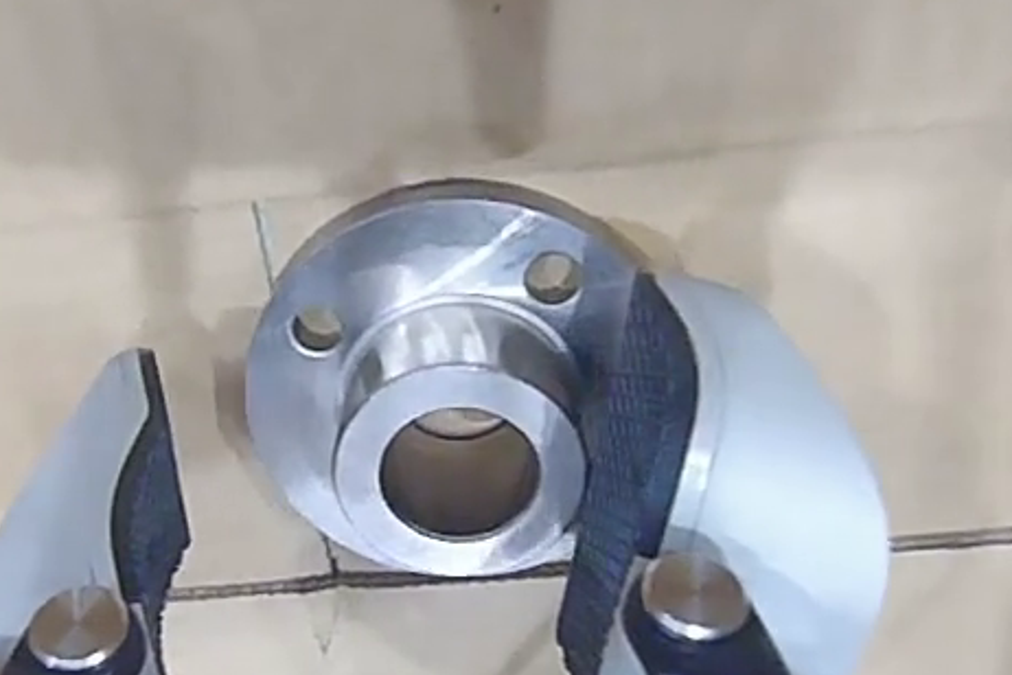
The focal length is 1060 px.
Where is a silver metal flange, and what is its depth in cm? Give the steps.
Position in the image: (430, 340)
Edges: (381, 564), (473, 183)
Size in the image = √((473 - 381)² + (564 - 183)²) = 392 px
Real size ≈ 4.8 cm
Distance from the camera = focal length × real size / size in the image = 1060 × 4.8 / 392 = 13.0 cm
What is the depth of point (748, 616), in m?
0.087
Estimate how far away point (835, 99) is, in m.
0.125
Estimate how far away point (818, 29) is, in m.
0.121
